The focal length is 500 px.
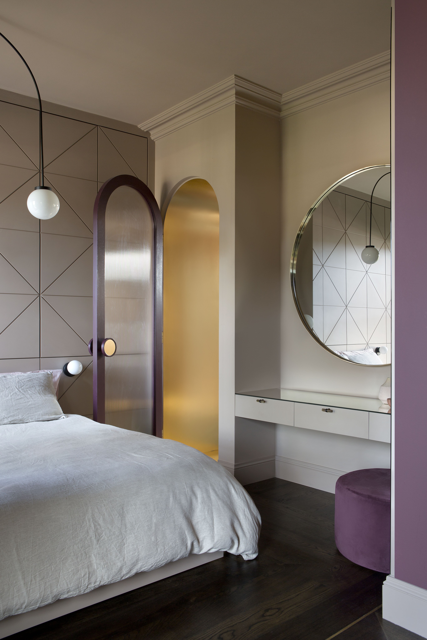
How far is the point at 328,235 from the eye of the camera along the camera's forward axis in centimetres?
367

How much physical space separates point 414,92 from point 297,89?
1914 mm

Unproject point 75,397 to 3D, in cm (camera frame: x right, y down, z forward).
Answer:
(-110, 61, 397)

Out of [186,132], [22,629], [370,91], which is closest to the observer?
[22,629]

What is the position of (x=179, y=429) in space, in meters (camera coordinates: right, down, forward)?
(-0.31, 1.00, 4.55)

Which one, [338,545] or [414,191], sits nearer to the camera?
[414,191]

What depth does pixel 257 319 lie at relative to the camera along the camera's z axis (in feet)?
12.7

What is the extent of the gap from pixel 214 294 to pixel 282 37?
233 centimetres

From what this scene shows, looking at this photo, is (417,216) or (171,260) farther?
(171,260)

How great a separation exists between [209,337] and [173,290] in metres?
0.57

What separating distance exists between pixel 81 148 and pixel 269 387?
246 cm

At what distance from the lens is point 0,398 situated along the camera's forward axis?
325 centimetres

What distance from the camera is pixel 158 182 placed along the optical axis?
452cm

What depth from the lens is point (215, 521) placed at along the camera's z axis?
92.1 inches

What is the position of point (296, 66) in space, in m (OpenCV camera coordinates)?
(0.57, -1.75, 3.43)

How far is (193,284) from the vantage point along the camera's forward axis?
466 cm

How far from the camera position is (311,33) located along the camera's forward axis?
304cm

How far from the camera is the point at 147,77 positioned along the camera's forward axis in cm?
358

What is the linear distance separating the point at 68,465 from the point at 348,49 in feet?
9.86

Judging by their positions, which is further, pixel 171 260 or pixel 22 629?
pixel 171 260

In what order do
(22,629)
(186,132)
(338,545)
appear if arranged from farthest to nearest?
(186,132), (338,545), (22,629)

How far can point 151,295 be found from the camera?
4059 mm

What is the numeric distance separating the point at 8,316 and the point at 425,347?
2899mm
